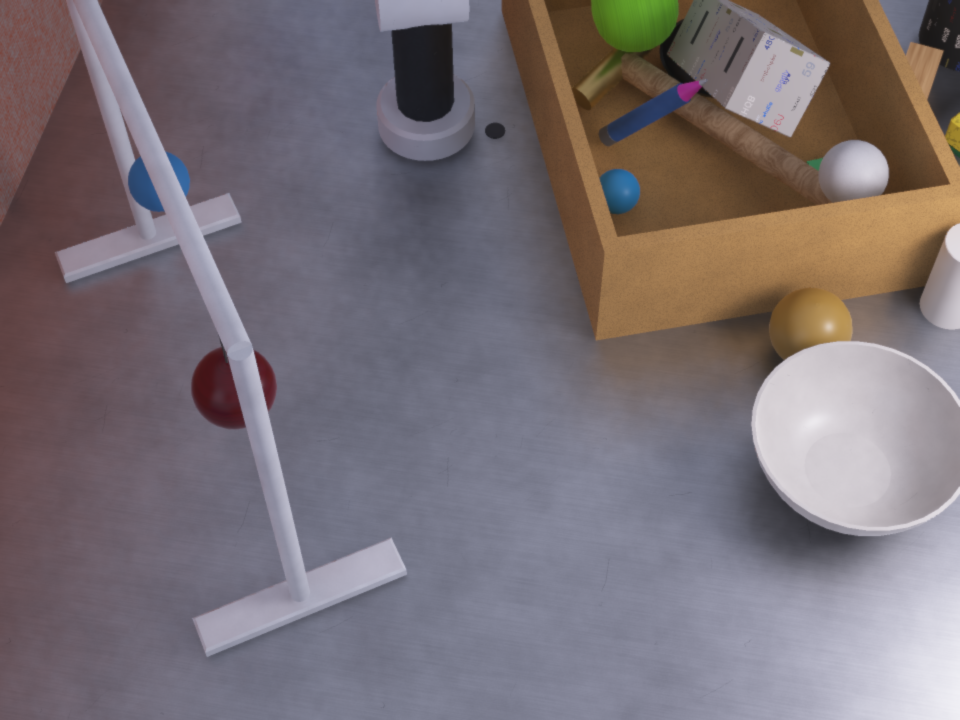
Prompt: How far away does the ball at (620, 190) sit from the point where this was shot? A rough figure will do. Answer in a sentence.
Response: The ball at (620, 190) appears at a camera distance of 4 ft.

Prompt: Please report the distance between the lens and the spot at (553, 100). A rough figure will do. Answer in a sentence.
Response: The distance between the lens and the spot at (553, 100) is 4 ft.

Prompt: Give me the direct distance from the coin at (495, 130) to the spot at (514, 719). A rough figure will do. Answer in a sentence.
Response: The distance from the coin at (495, 130) to the spot at (514, 719) is 2 ft.

